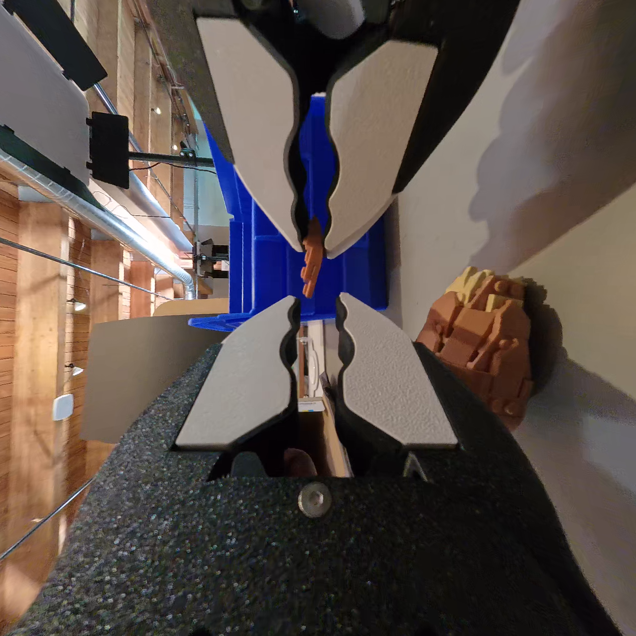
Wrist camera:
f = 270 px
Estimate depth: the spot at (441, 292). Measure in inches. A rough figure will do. Roughly 7in.
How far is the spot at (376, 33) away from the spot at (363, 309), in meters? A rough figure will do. Roughly 0.08m.
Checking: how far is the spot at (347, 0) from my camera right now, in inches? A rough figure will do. Roughly 3in.
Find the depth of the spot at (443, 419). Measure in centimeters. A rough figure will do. Roughly 7cm.
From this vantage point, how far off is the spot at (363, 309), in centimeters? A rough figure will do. Roughly 11cm.
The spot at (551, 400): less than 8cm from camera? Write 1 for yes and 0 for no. 0
